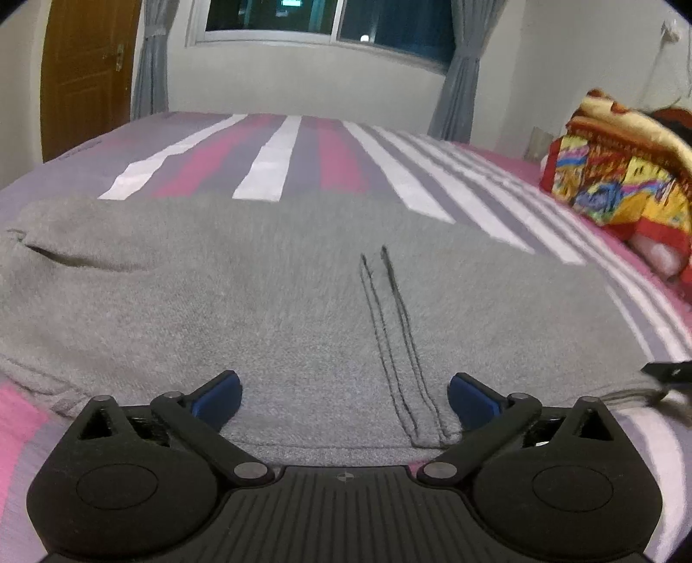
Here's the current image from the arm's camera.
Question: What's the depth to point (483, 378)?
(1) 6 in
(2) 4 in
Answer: 1

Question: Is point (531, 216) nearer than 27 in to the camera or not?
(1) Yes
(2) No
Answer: 1

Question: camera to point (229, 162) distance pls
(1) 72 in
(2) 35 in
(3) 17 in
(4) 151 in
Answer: 3

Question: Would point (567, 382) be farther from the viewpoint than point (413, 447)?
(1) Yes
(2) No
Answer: 1

